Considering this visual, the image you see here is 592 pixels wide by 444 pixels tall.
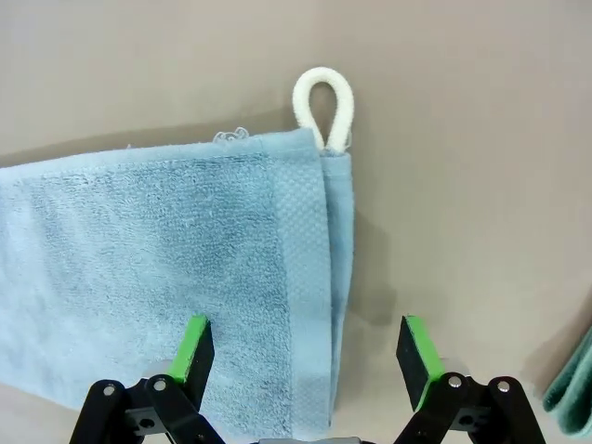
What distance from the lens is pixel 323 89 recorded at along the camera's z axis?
117 mm

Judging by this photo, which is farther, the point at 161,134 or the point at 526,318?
the point at 526,318

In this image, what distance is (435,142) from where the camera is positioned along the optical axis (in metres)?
0.122

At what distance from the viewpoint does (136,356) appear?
166 millimetres

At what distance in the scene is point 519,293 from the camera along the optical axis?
145mm

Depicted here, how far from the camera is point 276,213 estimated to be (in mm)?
128

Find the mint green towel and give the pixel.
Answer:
(570,389)

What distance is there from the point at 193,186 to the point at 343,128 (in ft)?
0.200

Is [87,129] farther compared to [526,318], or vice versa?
[526,318]

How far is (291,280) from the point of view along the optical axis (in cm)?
13.9

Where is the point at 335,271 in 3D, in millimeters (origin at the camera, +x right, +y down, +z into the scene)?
(17, 21, 138)

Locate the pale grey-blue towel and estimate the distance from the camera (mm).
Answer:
(165, 268), 143 mm

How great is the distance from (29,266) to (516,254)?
260 mm

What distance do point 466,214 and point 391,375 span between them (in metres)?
0.096

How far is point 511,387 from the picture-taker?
0.252 ft

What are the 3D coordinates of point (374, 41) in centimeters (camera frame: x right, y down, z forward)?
(2.8, -6.6, 10.9)

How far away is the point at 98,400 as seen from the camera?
74mm

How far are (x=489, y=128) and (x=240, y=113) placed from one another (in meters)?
0.099
